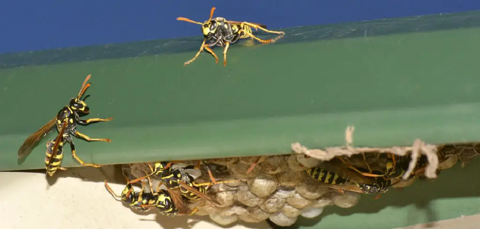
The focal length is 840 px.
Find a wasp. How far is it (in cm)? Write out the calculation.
Location: (225, 34)
Edge pixels: (177, 19), (284, 32)
Size in the image = sqrt((284 - 177)^2 + (32 - 19)^2) = 108 px
Physical size: about 2.0 cm
Distance from the camera = focal length * physical size / size in the image = 840 * 2.0 / 108 = 15.6 cm
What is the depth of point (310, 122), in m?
0.133
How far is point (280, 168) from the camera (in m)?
0.155
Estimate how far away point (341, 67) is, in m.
0.138
